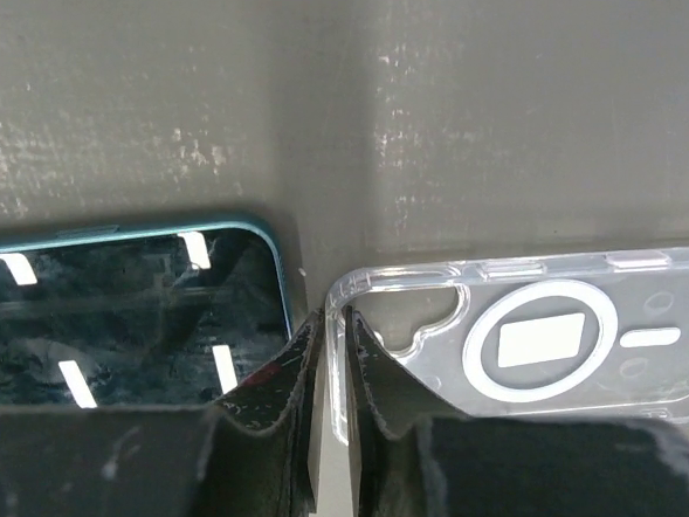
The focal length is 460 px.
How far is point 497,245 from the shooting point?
0.144 meters

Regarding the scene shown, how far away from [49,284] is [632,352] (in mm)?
199

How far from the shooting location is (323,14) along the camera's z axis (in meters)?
0.107

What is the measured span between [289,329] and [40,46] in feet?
0.324

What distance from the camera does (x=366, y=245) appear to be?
0.459 feet

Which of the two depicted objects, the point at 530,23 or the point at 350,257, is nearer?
the point at 530,23

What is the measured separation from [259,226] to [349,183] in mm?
28

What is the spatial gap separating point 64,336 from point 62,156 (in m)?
0.057

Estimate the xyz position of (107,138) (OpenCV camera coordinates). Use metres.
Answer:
(-0.061, -0.031, 0.118)

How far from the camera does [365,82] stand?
0.116 metres

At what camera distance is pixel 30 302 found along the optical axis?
0.439 ft

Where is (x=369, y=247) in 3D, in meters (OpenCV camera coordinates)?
(0.008, -0.003, 0.140)

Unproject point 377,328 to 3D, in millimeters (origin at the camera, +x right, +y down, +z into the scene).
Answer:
(11, 23, 154)

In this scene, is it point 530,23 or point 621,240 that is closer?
point 530,23

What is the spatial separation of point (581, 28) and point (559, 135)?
0.088 feet

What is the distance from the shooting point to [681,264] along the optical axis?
0.497 ft

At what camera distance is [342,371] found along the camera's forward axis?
0.530ft

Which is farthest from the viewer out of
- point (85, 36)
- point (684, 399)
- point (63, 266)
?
point (684, 399)

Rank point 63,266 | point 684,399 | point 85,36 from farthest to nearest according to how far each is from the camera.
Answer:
point 684,399 > point 63,266 > point 85,36

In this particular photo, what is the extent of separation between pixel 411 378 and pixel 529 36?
8.9 cm

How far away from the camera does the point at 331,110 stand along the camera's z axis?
0.119 meters

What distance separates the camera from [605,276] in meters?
0.151

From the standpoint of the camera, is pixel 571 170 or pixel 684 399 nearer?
pixel 571 170
